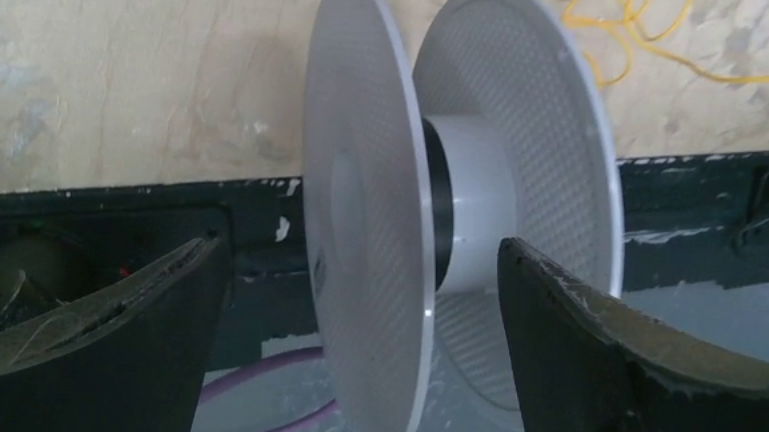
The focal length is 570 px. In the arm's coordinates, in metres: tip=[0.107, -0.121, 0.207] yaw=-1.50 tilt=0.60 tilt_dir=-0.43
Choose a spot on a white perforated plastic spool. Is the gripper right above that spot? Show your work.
White perforated plastic spool: at (367, 202)
Where the gripper would land: (266, 97)
Gap right in the image ≈ 0.017 m
Gap up in the image ≈ -0.009 m
Image right, in the arm's axes = (cos(yaw), sin(yaw)) = (cos(-1.50), sin(-1.50)) = (0.071, -0.997)
Image up, in the arm's axes = (-sin(yaw), cos(yaw)) = (0.997, 0.071)
Move = gap right × image right + gap up × image up = 0.017 × (0.071, -0.997) + (-0.009) × (0.997, 0.071) = (-0.008, -0.018) m
New position = tip + move = (0.107, -0.121) + (-0.008, -0.018) = (0.099, -0.139) m
Distance to move = √((-0.008)² + (-0.018)²) = 0.01970 m
Lined up (within 0.02 m)? 0.01970 < 0.02, so yes
